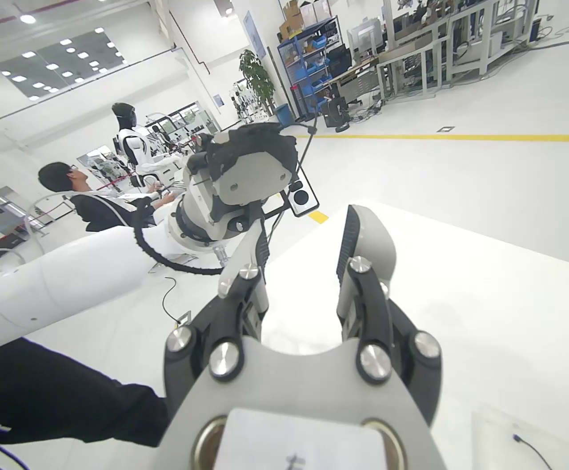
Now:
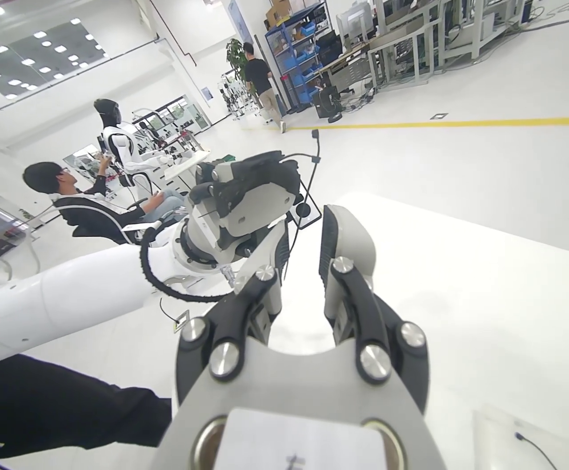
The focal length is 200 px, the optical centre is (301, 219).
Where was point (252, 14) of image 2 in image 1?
[266, 27]
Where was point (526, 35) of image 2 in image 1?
[534, 53]
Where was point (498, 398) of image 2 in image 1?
[497, 401]
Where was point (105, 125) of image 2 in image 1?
[120, 128]
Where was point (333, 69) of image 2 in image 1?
[342, 81]
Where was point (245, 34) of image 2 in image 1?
[258, 45]
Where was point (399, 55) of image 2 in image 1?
[407, 69]
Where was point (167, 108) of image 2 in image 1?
[179, 113]
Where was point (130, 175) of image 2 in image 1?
[140, 176]
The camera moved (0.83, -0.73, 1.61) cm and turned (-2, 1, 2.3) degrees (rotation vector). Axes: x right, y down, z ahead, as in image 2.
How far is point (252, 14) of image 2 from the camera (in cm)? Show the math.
Match in image 1: (266, 27)
Lens distortion: small
With the camera's turn undone = (266, 27) rotated by (2, -1, -2.3) degrees = (253, 14)
Shift in x = 253 - 252 = 1 px, too small to triangulate
Depth by eye ≈ 386.3 cm
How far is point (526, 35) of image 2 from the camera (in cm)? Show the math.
Match in image 1: (534, 53)
Lens distortion: too large to triangulate
Depth by eye ≈ 253.1 cm
